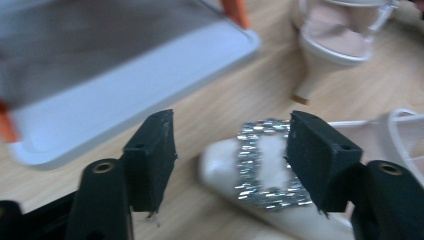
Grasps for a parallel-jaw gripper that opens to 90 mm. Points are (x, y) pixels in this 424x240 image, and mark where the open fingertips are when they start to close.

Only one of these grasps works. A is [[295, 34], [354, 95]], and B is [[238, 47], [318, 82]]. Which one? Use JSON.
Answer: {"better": "A", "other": "finger_hits_object"}

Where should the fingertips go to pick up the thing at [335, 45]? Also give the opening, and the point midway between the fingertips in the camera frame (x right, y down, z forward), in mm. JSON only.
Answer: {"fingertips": [[284, 42], [362, 81]], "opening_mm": 81, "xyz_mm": [107, -58, 210]}

